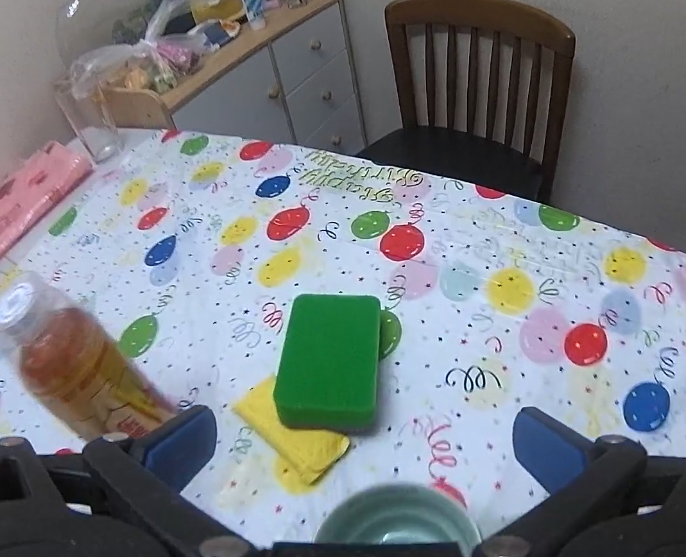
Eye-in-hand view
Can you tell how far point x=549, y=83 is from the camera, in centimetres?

About 89.0cm from the camera.

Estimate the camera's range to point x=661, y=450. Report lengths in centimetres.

Its depth is about 27.2cm.

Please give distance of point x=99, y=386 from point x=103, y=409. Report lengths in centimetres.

It comes to 1.8cm.

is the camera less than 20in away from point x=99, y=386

yes

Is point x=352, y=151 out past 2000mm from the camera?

no

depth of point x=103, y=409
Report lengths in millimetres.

I'd say 262mm.

